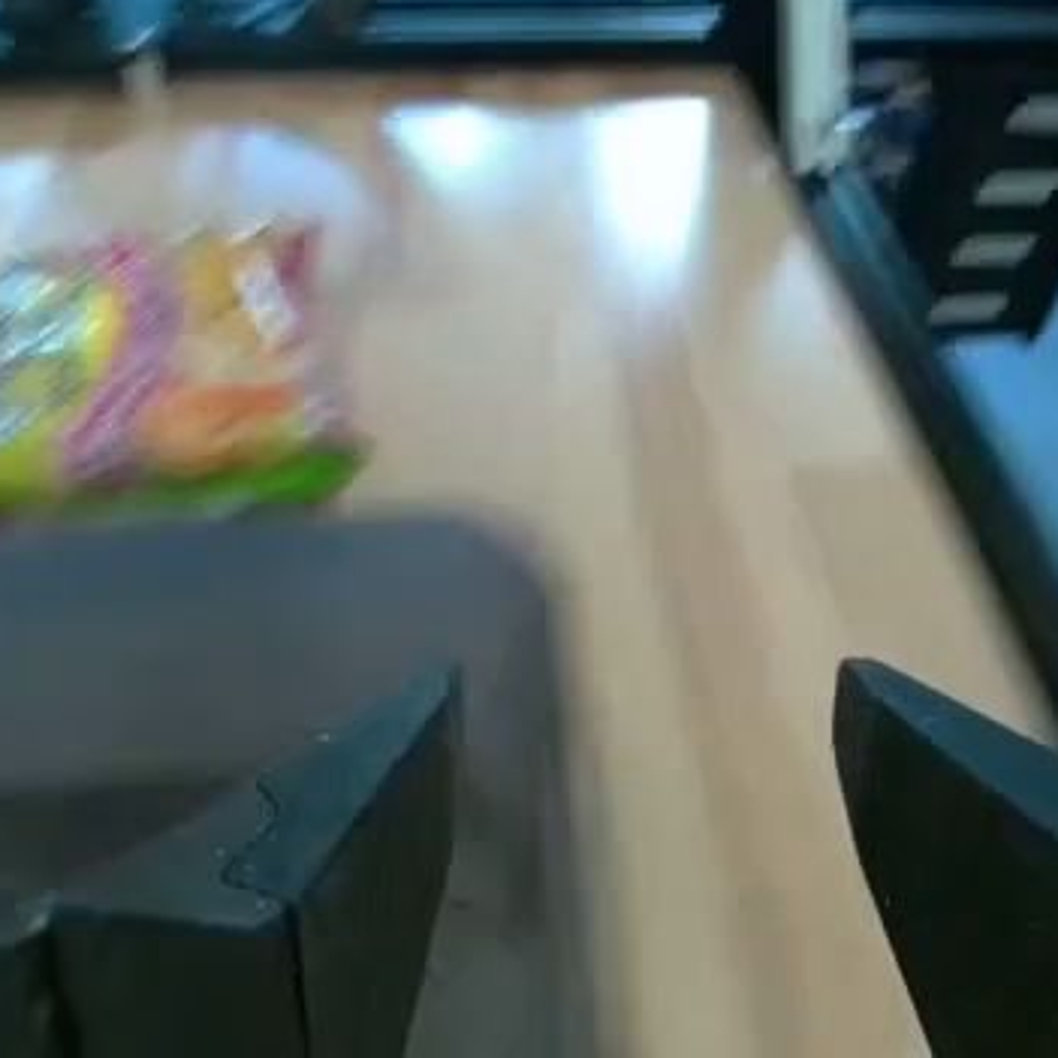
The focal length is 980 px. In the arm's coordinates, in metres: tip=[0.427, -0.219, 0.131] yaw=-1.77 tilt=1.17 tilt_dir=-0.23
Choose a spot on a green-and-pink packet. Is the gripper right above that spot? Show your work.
Green-and-pink packet: at (155, 381)
Where the gripper would land: below the image
Offset right in the image ≈ -0.121 m
Offset up in the image ≈ 0.167 m
Image right, in the arm's axes = (cos(yaw), sin(yaw)) = (cos(-1.77), sin(-1.77)) = (-0.198, -0.980)
Image up, in the arm's axes = (-sin(yaw), cos(yaw)) = (0.980, -0.198)
Move = offset right * image right + offset up * image up = -0.121 * (-0.198, -0.980) + 0.167 * (0.980, -0.198) = (0.188, 0.086) m
New position = tip + move = (0.427, -0.219) + (0.188, 0.086) = (0.615, -0.133) m
Length of the move = sqrt(0.188^2 + 0.086^2) = 0.207 m
Lined up (within 0.02 m)? 0.207 >= 0.02, so no
